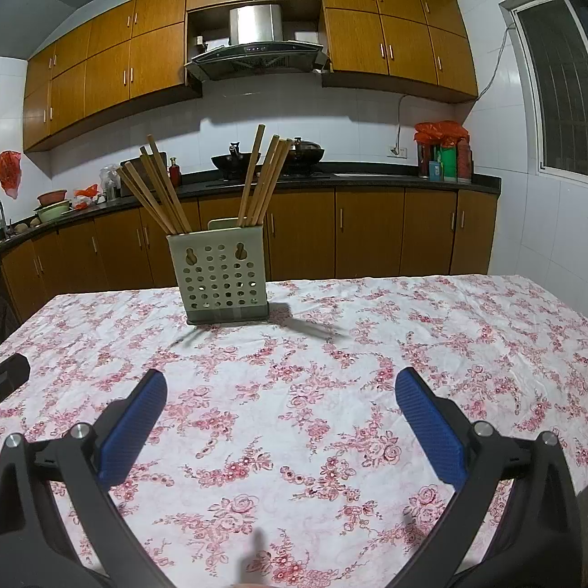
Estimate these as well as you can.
would the pale perforated utensil holder be more than 6 cm across
Answer:
yep
Of the red-flowered white cloth and the pale perforated utensil holder, which has the smaller depth? Reply in plain English.
Answer:
Comparing the red-flowered white cloth with the pale perforated utensil holder, the nearer to the camera is the red-flowered white cloth.
Can you measure the pale perforated utensil holder at x=219, y=268 to the red-flowered white cloth at x=282, y=466 (cm)? Reply in plain English.
Answer:
Straight-line distance, the pale perforated utensil holder at x=219, y=268 to the red-flowered white cloth at x=282, y=466: 27.2 cm.
